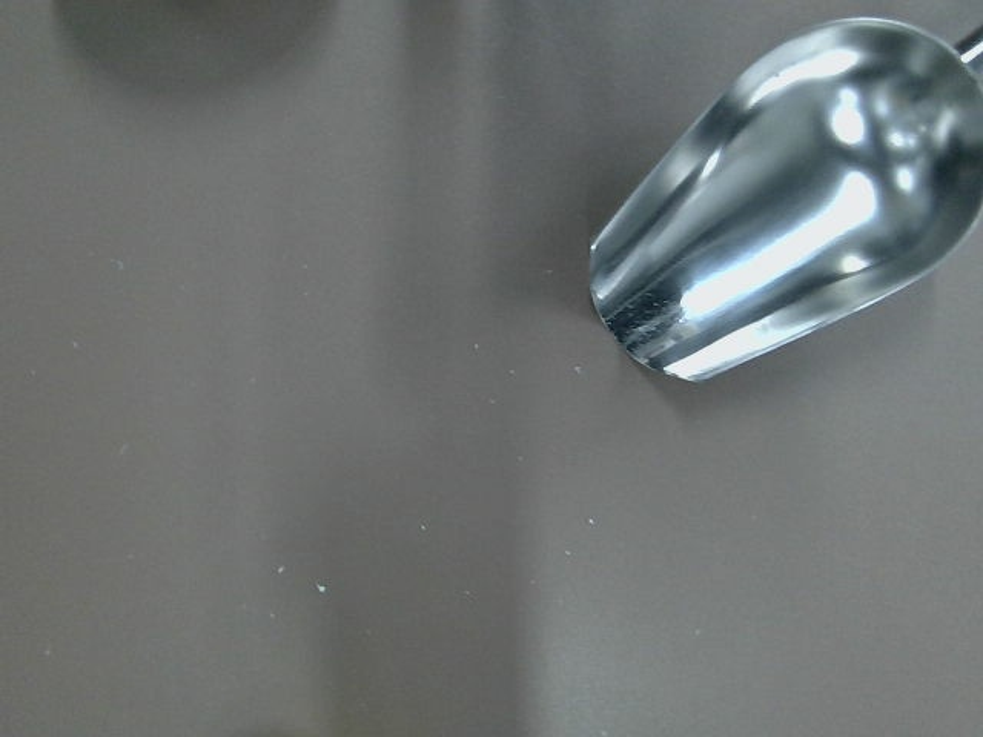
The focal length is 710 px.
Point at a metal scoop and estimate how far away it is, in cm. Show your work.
Location: (827, 180)
Endpoints: (742, 76), (859, 310)
Size in the image = √((859 − 742)² + (310 − 76)²) = 262 px
True size ≈ 9.8 cm
Distance from the camera = focal length × true size ÷ size in the image = 710 × 9.8 ÷ 262 = 26.6 cm
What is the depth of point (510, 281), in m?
0.299
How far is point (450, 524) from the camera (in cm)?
29.9
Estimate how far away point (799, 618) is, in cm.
28.4
